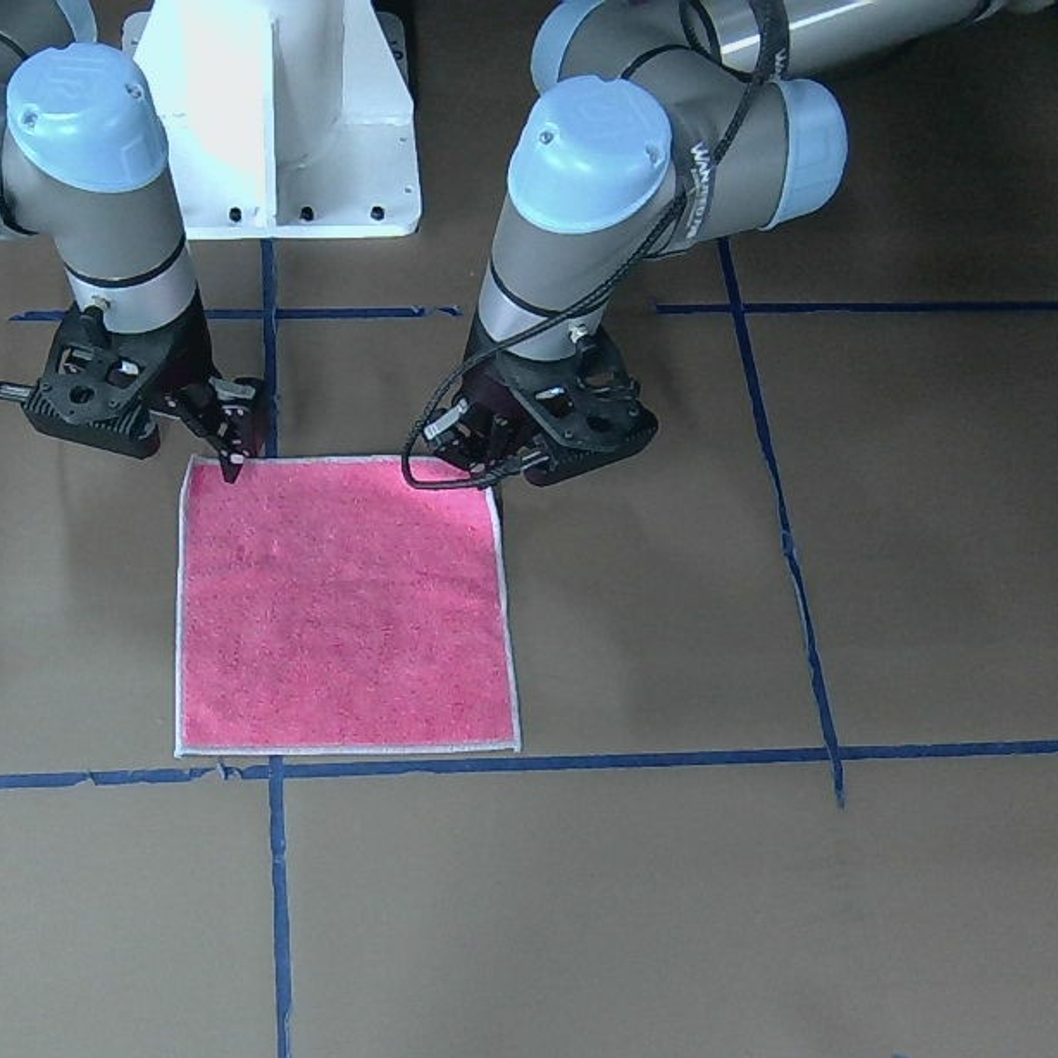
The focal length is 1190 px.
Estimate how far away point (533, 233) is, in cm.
63.8
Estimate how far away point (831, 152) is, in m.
0.654
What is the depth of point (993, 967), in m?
0.802
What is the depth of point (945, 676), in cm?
88.4
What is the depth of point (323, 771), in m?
0.835
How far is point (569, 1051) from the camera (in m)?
0.764
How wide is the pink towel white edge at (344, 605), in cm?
24.6
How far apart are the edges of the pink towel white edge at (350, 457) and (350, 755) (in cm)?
24.0
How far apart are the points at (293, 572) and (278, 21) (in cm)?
42.2
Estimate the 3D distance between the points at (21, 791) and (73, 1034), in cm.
16.7
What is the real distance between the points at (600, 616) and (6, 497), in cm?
46.3
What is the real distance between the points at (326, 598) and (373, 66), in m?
0.481
